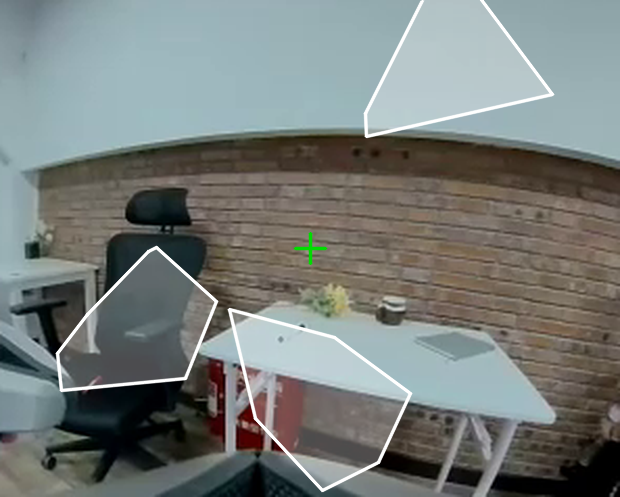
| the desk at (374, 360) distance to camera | 0.73 m |
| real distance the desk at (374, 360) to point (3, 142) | 2.78 m |
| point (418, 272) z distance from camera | 1.24 m |
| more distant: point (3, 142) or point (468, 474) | Point (3, 142) |
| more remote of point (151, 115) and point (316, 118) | Point (151, 115) |
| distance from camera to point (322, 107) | 1.20 m |
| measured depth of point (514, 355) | 1.14 m |
